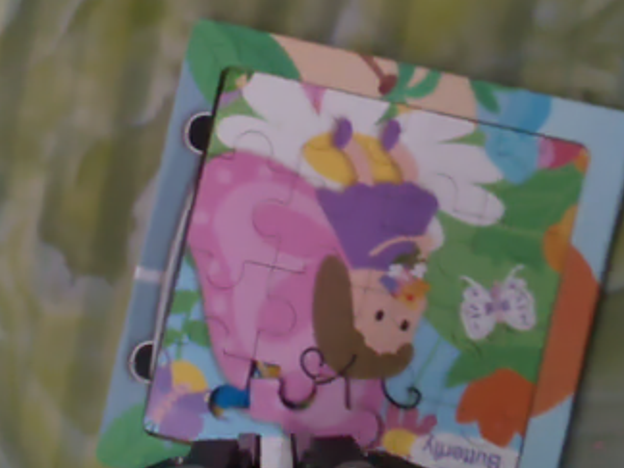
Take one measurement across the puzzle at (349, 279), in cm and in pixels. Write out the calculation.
Real size ≈ 14.7 cm
Edges: (149, 235), (587, 333)
Size in pixels = sqrt((587 - 149)^2 + (333 - 235)^2) = 449 px
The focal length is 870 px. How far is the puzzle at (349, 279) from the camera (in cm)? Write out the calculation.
Distance = focal length * real size / size in pixels = 870 * 14.7 / 449 = 28.5 cm
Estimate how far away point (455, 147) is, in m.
0.283
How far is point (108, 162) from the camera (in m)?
0.287
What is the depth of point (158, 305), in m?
0.284
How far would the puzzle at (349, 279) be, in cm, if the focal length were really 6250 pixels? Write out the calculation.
Distance = focal length * real size / size in pixels = 6250 * 14.7 / 449 = 204.6 cm
